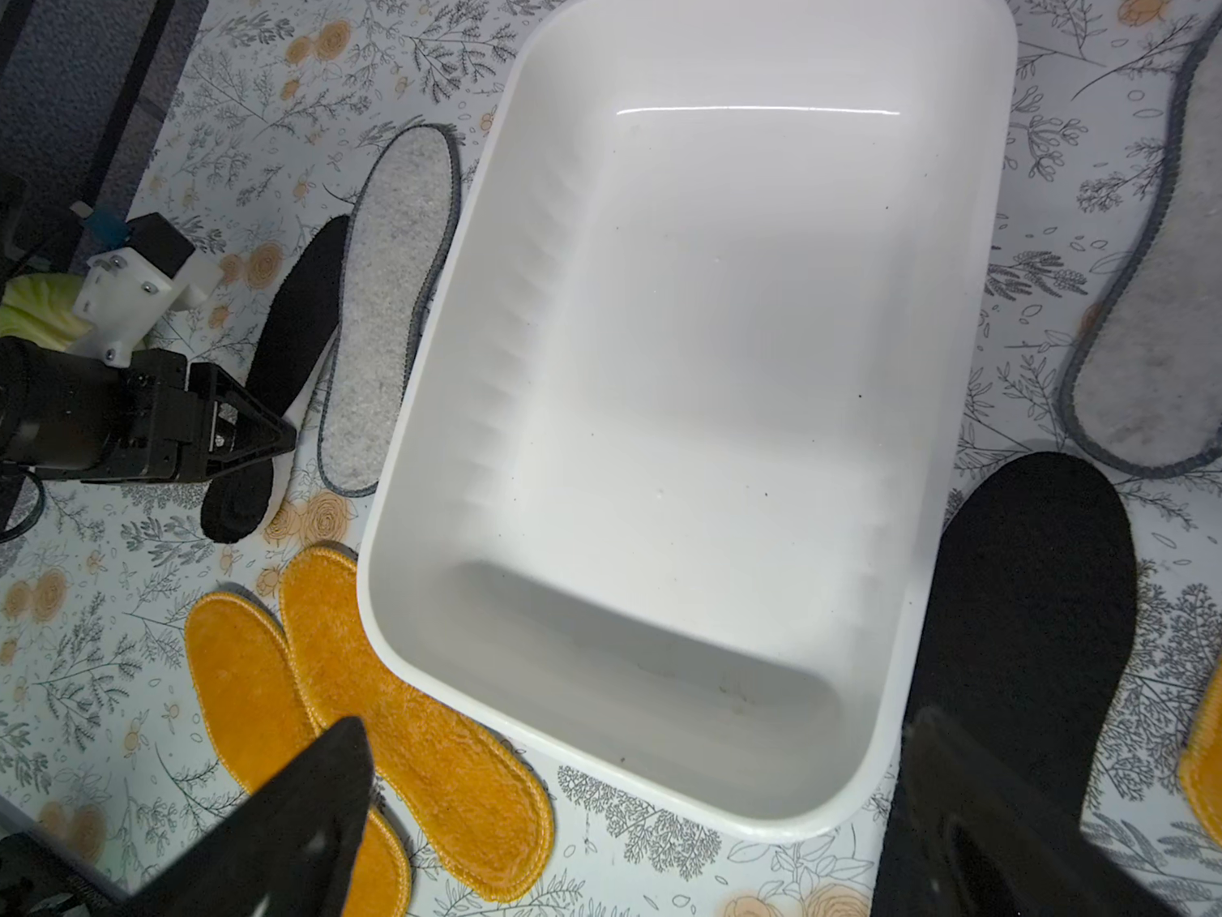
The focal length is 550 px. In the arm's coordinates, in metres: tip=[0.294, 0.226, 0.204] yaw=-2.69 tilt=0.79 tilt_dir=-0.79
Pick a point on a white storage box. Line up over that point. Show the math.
White storage box: pixel (655, 516)
Going straight down, the gripper lands at: (754, 651)
Gap right in the image ≈ -0.049 m
Gap up in the image ≈ 0.062 m
Image right, in the arm's axes = (cos(yaw), sin(yaw)) = (cos(-2.69), sin(-2.69)) = (-0.900, -0.436)
Image up, in the arm's axes = (-sin(yaw), cos(yaw)) = (0.436, -0.900)
Move = gap right × image right + gap up × image up = -0.049 × (-0.900, -0.436) + 0.062 × (0.436, -0.900) = (0.071, -0.034) m
New position = tip + move = (0.294, 0.226) + (0.071, -0.034) = (0.365, 0.192) m
Distance to move = √(0.071² + (-0.034)²) = 0.079 m
Already lined up (within 0.02 m)? 0.079 ≥ 0.02, so no
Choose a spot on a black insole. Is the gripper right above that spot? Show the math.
Black insole: pixel (1028, 624)
Going straight down, the gripper lands at: (754, 651)
Gap right in the image ≈ 0.118 m
Gap up in the image ≈ 0.014 m
Image right, in the arm's axes = (cos(yaw), sin(yaw)) = (cos(-2.69), sin(-2.69)) = (-0.900, -0.436)
Image up, in the arm's axes = (-sin(yaw), cos(yaw)) = (0.436, -0.900)
Move = gap right × image right + gap up × image up = 0.118 × (-0.900, -0.436) + 0.014 × (0.436, -0.900) = (-0.100, -0.064) m
New position = tip + move = (0.294, 0.226) + (-0.100, -0.064) = (0.194, 0.162) m
Distance to move = √((-0.100)² + (-0.064)²) = 0.119 m
Lined up (within 0.02 m)? 0.119 ≥ 0.02, so no
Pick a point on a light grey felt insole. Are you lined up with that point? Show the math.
Light grey felt insole: pixel (408, 205)
Going straight down, the gripper lands at: (754, 651)
Gap right in the image ≈ -0.241 m
Gap up in the image ≈ 0.288 m
Image right, in the arm's axes = (cos(yaw), sin(yaw)) = (cos(-2.69), sin(-2.69)) = (-0.900, -0.436)
Image up, in the arm's axes = (-sin(yaw), cos(yaw)) = (0.436, -0.900)
Move = gap right × image right + gap up × image up = -0.241 × (-0.900, -0.436) + 0.288 × (0.436, -0.900) = (0.342, -0.154) m
New position = tip + move = (0.294, 0.226) + (0.342, -0.154) = (0.636, 0.072) m
Distance to move = √(0.342² + (-0.154)²) = 0.375 m
Lined up (within 0.02 m)? 0.375 ≥ 0.02, so no
